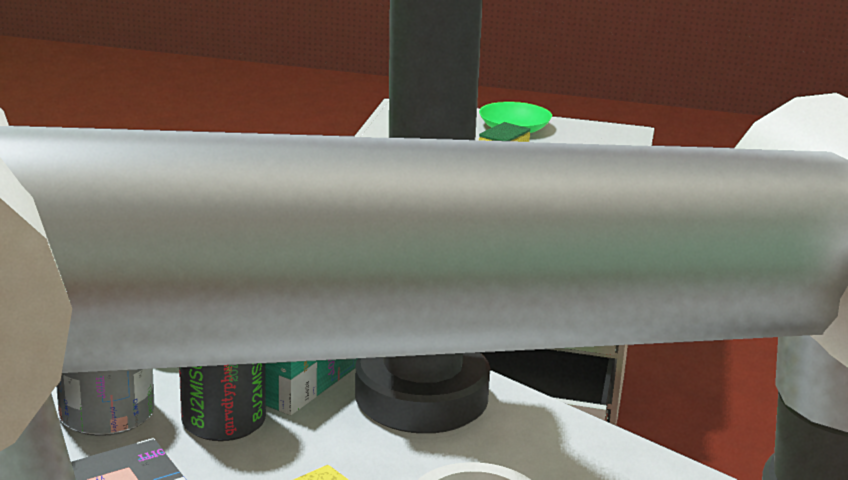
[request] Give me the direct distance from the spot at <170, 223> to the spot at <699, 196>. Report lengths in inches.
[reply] Taking depth into account, the spot at <170, 223> and the spot at <699, 196> are 7.5 in apart.
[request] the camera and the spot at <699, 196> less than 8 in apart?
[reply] No.
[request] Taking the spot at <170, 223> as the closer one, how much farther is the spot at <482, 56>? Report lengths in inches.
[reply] With the spot at <170, 223> set to zero depth, the spot at <482, 56> sits at 157.6 in.
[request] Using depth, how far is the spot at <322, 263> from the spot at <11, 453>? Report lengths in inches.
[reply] The Euclidean distance from the spot at <322, 263> to the spot at <11, 453> measures 4.2 in.
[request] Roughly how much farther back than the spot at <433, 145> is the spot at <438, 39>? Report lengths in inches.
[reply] Measured from the camera, the spot at <438, 39> sits behind the spot at <433, 145> by 17.8 in.
